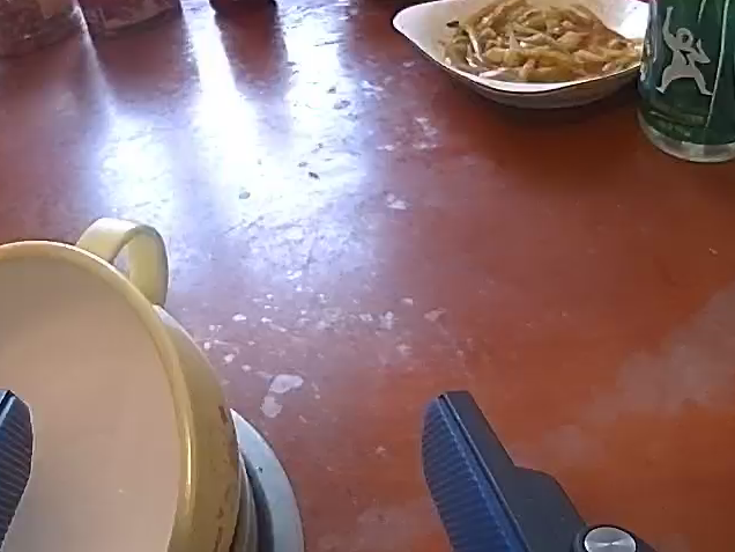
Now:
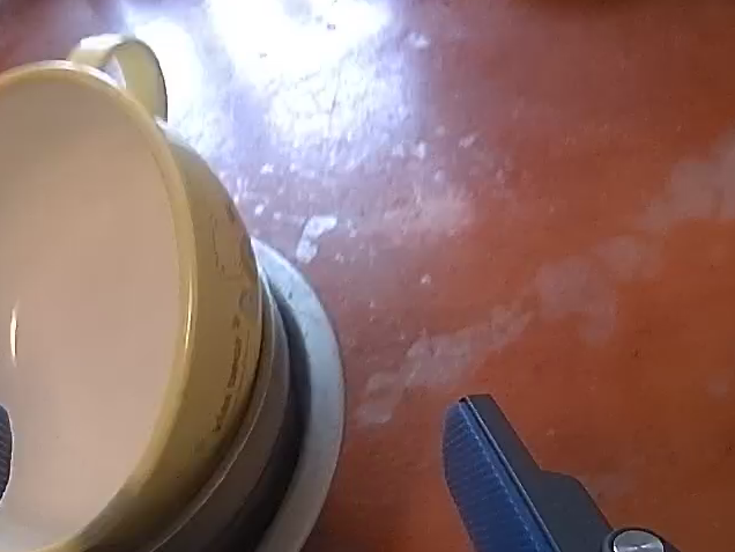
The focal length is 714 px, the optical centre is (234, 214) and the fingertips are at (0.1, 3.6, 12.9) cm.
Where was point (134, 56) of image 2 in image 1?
[142, 245]
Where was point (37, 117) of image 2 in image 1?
[47, 287]
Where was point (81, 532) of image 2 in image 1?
out of view
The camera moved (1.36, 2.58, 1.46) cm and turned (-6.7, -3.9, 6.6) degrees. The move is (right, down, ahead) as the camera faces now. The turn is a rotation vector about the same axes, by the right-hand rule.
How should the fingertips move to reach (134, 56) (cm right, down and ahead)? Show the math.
Same point in image 1: (142, 245)
Lens distortion: small
With the camera's turn undone = (142, 245) rotated by (6.7, 3.9, -6.6) degrees = (190, 169)
Parallax in y = 169 − 56 = 113 px
Pixels from centre = 169 − 214 = -45 px
Depth = (focal length × move down − pixels from centre × move ahead) ÷ parallax = (714 × 2.58 − (-45) × 1.46) ÷ 113 = (1842.12 − (-65.7)) ÷ 113 = 1907.82 ÷ 113 = 16.9 cm
Right of the camera = (x − centre x) × depth ÷ focal length = (134 − 234) × 16.9 ÷ 714 = -2.4 cm
Down from the camera = (y − centre y) × depth ÷ focal length = (56 − 214) × 16.9 ÷ 714 = -3.7 cm
Offset = (right, down, depth) − fingertips = (-2.4, -3.7, 16.9) − (0.1, 3.6, 12.9) = (-2.5, -7.3, 4.0) cm
If I closed now, would that point be between the fingertips? no
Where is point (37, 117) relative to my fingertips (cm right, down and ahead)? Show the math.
Same point in image 1: (47, 287)
Lens distortion: small
With the camera's turn undone = (47, 287) rotated by (6.7, 3.9, -6.6) degrees = (104, 221)
Parallax in y = 221 − 117 = 104 px
Pixels from centre = 221 − 214 = 7 px
Depth = (focal length × move down − pixels from centre × move ahead) ÷ parallax = (714 × 2.58 − 7 × 1.46) ÷ 104 = (1842.12 − 10.22) ÷ 104 = 1831.9 ÷ 104 = 17.6 cm
Right of the camera ≈ -5.0 cm
Down from the camera ≈ -2.5 cm
Offset = (right, down, depth) − fingertips = (-5.0, -2.5, 17.6) − (0.1, 3.6, 12.9) = (-5.1, -6.1, 4.7) cm
If I closed now, would that point be between the fingertips? no
